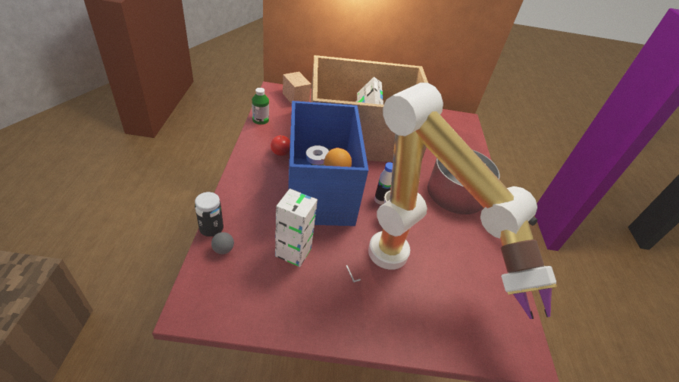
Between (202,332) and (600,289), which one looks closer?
(202,332)

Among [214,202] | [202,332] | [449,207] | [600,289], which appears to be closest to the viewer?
[202,332]

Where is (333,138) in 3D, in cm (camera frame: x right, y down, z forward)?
(-2.1, -17.2, 130.3)

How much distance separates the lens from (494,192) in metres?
0.846

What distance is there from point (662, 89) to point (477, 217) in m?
1.240

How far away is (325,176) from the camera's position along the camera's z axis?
40.41 inches

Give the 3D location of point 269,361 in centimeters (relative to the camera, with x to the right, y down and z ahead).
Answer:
(-31.4, 76.3, 179.1)

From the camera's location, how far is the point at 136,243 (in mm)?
2144

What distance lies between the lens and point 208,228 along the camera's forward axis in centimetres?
105.0

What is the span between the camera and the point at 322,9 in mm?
1517

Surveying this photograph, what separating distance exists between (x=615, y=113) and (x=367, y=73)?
143.0cm

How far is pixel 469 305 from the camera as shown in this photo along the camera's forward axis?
1.028 metres

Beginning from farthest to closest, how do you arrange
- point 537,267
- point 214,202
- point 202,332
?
point 214,202, point 202,332, point 537,267

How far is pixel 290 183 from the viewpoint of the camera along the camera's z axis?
1033 mm

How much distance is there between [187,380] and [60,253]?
98.6cm

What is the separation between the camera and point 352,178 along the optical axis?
1036 mm

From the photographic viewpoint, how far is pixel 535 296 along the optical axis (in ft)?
7.286

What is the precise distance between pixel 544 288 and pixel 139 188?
2.305 meters

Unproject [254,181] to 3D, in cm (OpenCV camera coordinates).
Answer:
(-26.7, -3.0, 125.3)

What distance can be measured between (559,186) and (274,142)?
1.934 metres

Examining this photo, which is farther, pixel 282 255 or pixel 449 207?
pixel 449 207

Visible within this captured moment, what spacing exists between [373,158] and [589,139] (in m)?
1.532
